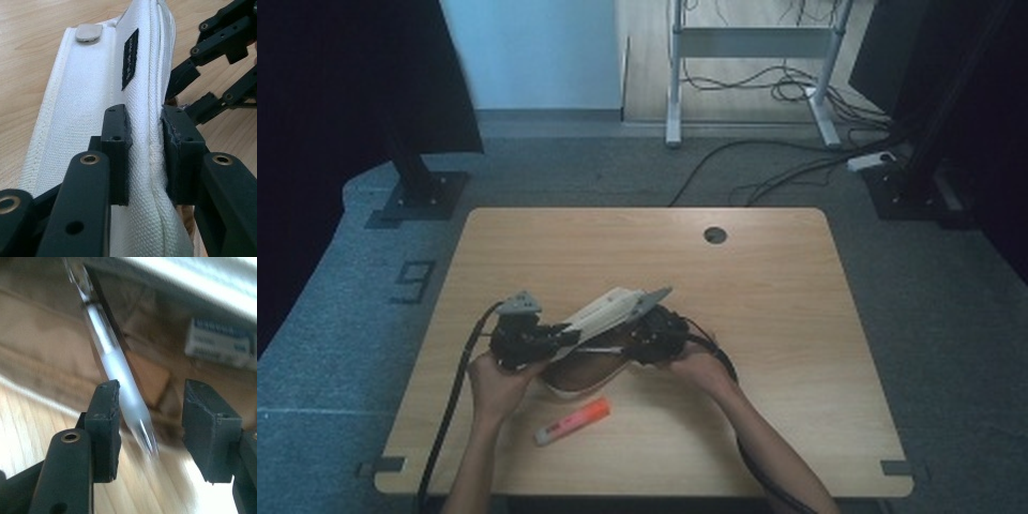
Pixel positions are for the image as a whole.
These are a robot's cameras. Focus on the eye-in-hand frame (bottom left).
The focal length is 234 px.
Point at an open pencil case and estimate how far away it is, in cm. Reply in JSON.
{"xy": [64, 358], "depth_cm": 13.7}
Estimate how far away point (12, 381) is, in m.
0.13
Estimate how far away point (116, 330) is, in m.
0.14
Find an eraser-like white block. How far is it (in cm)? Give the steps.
Location: (229, 342)
Opposite edges: (225, 363), (235, 325)
Size in pixels = √((235 − 225)² + (363 − 325)²) = 39 px
Real size ≈ 2.1 cm
Depth = focal length × real size / size in pixels = 234 × 2.1 / 39 = 12.6 cm
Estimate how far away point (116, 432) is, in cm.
7.9
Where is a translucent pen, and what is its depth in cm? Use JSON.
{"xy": [113, 358], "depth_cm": 10.9}
